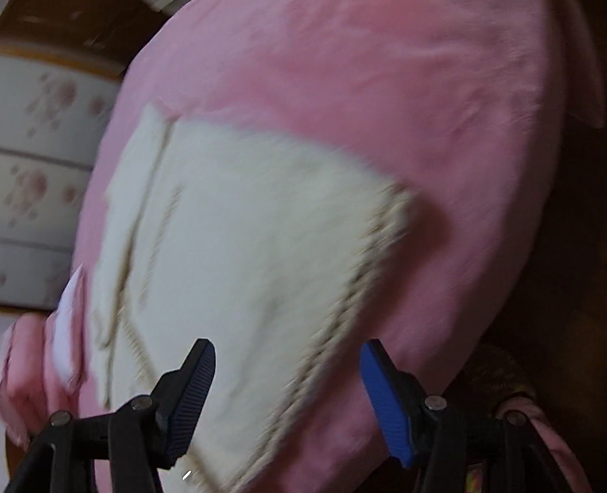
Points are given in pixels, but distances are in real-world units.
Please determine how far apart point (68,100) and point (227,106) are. It's about 226.4 centimeters.
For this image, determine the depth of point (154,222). Roughly 34.6 centimeters from the viewpoint.
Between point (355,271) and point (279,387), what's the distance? roughly 8.6 centimeters
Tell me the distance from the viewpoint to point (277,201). 19.5 centimeters or so.
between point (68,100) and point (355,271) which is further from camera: Point (68,100), I'd say.
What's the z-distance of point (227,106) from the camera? Maybe 26.6 centimeters.
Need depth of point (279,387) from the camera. The camera is 16.9 centimeters from point (279,387).
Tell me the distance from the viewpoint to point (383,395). It's 8.6 centimeters away.
